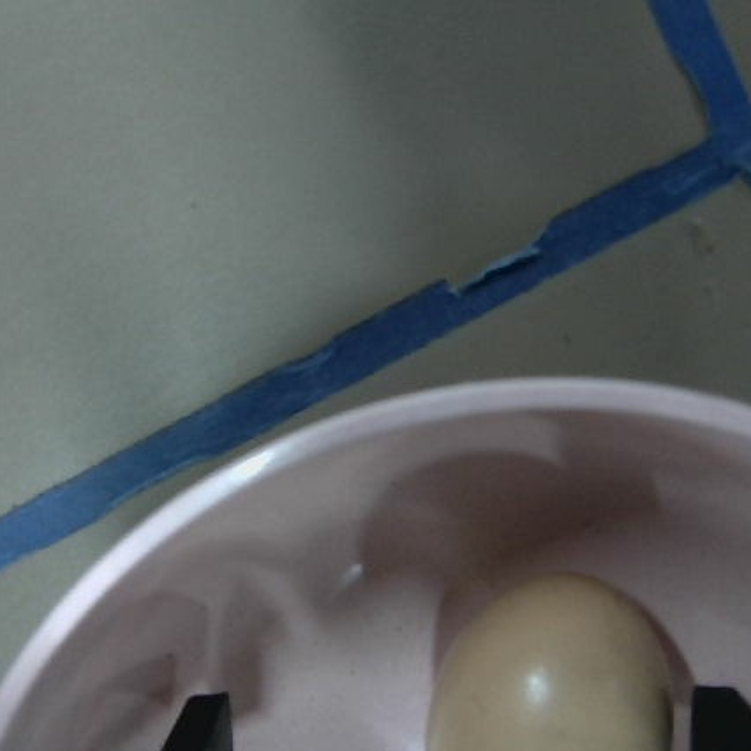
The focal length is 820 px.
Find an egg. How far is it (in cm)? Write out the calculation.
Position in the image: (550, 721)
Edges: (431, 709), (670, 709)
Apparent span = 670 - 431 = 239 px
True span ~ 4.2 cm
Depth = focal length * true span / apparent span = 820 * 4.2 / 239 = 14.4 cm
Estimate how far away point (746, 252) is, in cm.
15.7
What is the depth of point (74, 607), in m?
0.164
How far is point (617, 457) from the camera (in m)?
0.149
